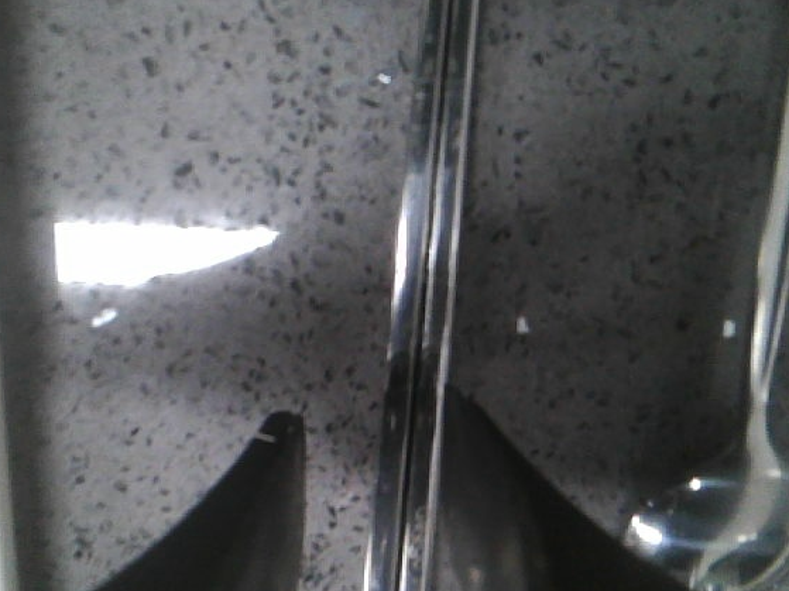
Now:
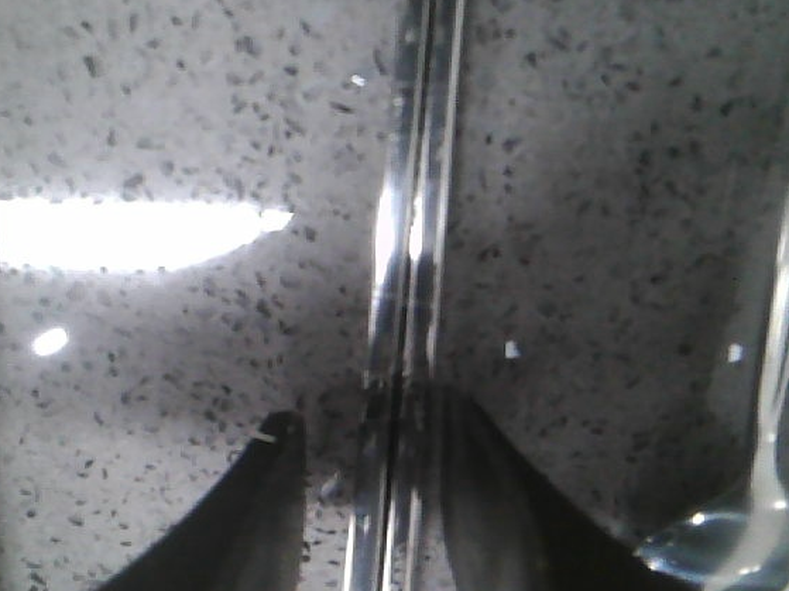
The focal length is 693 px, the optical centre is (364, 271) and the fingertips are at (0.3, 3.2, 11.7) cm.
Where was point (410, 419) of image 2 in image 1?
[429, 389]
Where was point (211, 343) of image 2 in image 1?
[248, 318]
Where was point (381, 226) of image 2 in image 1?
[403, 211]
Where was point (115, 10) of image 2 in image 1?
[171, 18]
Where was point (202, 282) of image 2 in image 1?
[242, 262]
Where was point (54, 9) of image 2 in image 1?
[119, 17]
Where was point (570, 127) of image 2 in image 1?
[574, 120]
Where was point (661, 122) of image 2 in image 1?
[655, 114]
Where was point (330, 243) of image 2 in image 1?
[358, 226]
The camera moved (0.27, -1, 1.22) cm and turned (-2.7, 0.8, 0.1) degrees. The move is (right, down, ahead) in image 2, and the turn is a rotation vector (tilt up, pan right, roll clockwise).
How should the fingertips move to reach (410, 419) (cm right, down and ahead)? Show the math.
Same point in image 1: (429, 389)
Lens distortion: small
Without the rotation = (429, 389) rotated by (2.7, -0.8, -0.1) degrees = (419, 355)
Shift in y = 355 - 419 = -64 px
Pixels from centre = 355 - 271 = 84 px
Depth = (focal length * move down - pixels from centre * move ahead) / shift = (693 * (-1) - 84 * 1.22) / (-64) = (-693 - 102.48) / (-64) = -795.48 / (-64) = 12.4 cm
Right of the camera = (x - centre x) * depth / focal length = (410 - 364) * 12.4 / 693 = 0.8 cm
Down from the camera = (y - centre y) * depth / focal length = (419 - 271) * 12.4 / 693 = 2.6 cm
Offset = (right, down, depth) - fingertips = (0.8, 2.6, 12.4) - (0.3, 3.2, 11.7) = (0.5, -0.6, 0.7) cm
Would the fingertips close on that exact spot? maybe
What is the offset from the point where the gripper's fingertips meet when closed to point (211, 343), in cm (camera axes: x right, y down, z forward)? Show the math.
Same point in image 1: (248, 318)
Lens distortion: small
Without the rotation = (248, 318) rotated by (2.7, -0.8, -0.1) degrees = (238, 286)
Shift in y = 286 - 343 = -57 px
Pixels from centre = 286 - 271 = 15 px
Depth = (focal length * move down - pixels from centre * move ahead) / shift = (693 * (-1) - 15 * 1.22) / (-57) = (-693 - 18.3) / (-57) = -711.3 / (-57) = 12.5 cm
Right of the camera = (x - centre x) * depth / focal length = (211 - 364) * 12.5 / 693 = -2.8 cm
Down from the camera = (y - centre y) * depth / focal length = (343 - 271) * 12.5 / 693 = 1.3 cm
Offset = (right, down, depth) - fingertips = (-2.8, 1.3, 12.5) - (0.3, 3.2, 11.7) = (-3.1, -1.9, 0.8) cm
Would the fingertips close on that exact spot? maybe
